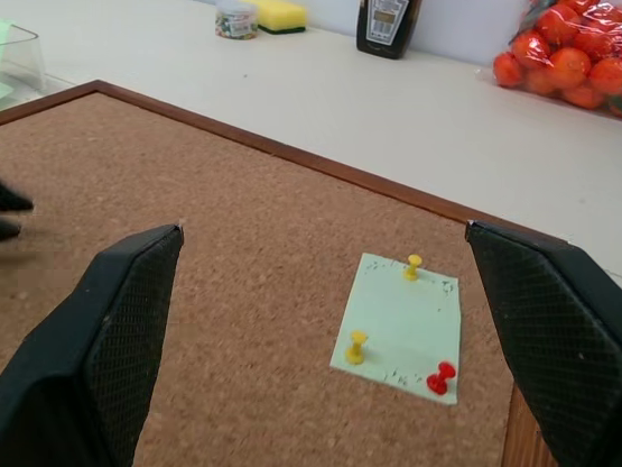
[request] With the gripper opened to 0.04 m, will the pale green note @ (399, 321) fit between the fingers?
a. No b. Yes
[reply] a. No
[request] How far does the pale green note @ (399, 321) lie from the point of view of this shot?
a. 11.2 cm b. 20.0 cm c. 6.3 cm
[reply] b. 20.0 cm
